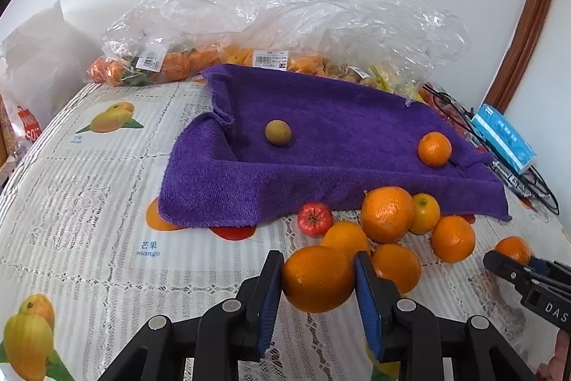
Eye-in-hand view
Query: With two side-by-side cameras at this spot, which would have the bigger pixel offset between views: the blue tissue pack or the small red fruit seen at (x=314, y=217)?
Result: the small red fruit
Query: Would it be a mistake to say the small red fruit seen at (x=314, y=217) is farther from the camera than the blue tissue pack?
Result: yes
Query: Which side of the blue tissue pack, left or right, should a spoon go if it must sit between the blue tissue pack and the small red fruit seen at (x=314, y=217) in the picture?
Result: left
Query: Scanning the photo from the right edge inward, does the blue tissue pack show up later than the orange seen at (x=318, y=274)?
Result: no
Query: In a Cartesian frame with y pointing up over the image, would subtracting the y of the small red fruit seen at (x=314, y=217) from the y of the blue tissue pack give a negative or positive number?
Result: positive
